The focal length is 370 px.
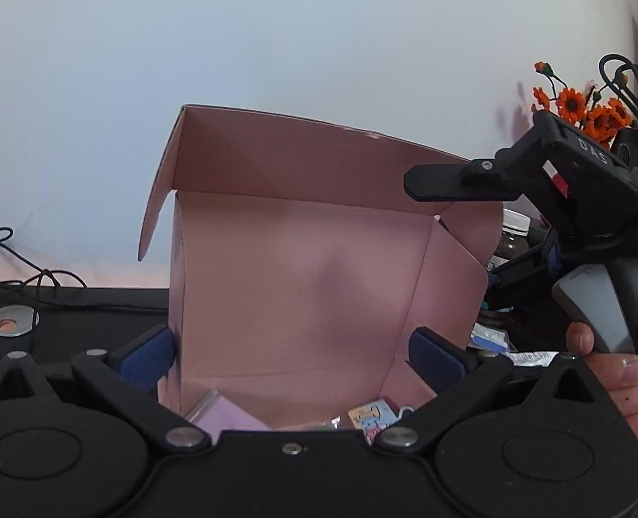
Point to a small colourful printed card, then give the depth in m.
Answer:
[372,416], 0.242 m

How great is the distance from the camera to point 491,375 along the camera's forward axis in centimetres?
8.4

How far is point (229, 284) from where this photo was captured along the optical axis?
0.198 metres

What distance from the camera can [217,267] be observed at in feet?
0.630

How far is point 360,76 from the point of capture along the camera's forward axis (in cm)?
46.3

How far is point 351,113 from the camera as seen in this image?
0.478m

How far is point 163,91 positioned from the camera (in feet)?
1.181

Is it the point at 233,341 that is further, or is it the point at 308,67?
the point at 308,67

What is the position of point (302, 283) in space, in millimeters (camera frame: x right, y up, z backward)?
(-9, -14, -216)

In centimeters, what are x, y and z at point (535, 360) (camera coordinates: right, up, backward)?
(26.6, -12.6, -38.0)

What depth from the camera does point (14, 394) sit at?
65 mm

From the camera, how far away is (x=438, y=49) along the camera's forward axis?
0.503 metres

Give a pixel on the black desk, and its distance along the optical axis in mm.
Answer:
(86, 316), 318 mm

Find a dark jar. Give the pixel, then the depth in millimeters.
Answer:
(515, 237), 456 millimeters

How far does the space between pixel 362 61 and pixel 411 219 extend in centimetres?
33.3

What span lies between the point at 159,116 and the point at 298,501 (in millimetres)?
419

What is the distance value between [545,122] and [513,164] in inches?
0.98

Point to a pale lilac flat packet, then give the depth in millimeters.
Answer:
[228, 416], 198 millimeters

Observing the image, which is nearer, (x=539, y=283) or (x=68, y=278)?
(x=539, y=283)

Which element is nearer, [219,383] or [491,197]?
[491,197]

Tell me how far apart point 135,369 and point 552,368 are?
0.122m
